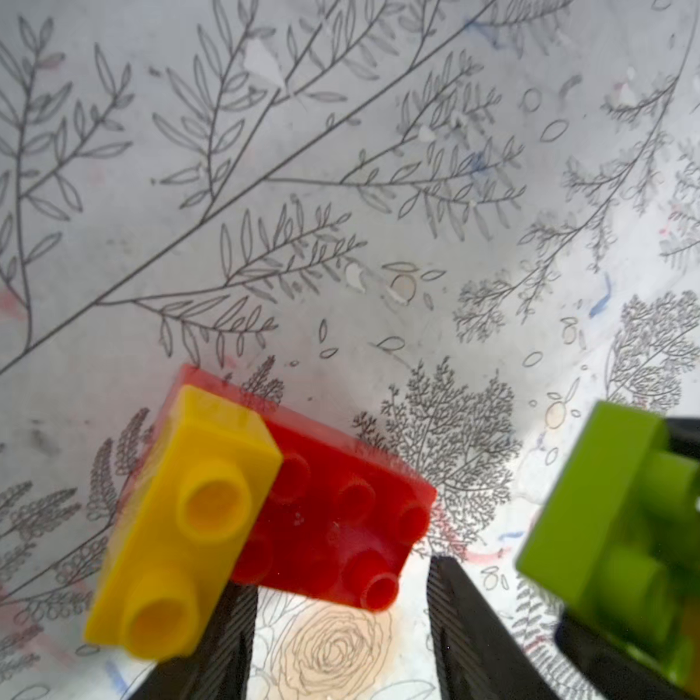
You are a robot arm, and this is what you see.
### can u tell if the yellow brick near (188, 534) is left or right of gripper
Use a full sentence.
To line up with the yellow brick near (188, 534), the gripper must shift left.

### In the picture from the camera on the wrist, what's the up/down difference between the red brick near (340, 521) and the gripper's direction line? Use a full sentence.
Measured in the wrist cam image, the red brick near (340, 521)'s vertical distance from the end effector's aim line is 0.9 inches up.

### vertical offset, wrist-cam image, gripper line to the yellow brick near (188, 534)
Use a full sentence.
In the gripper's frame, the yellow brick near (188, 534)'s up/down displacement from the approach line is 1.7 inches up.

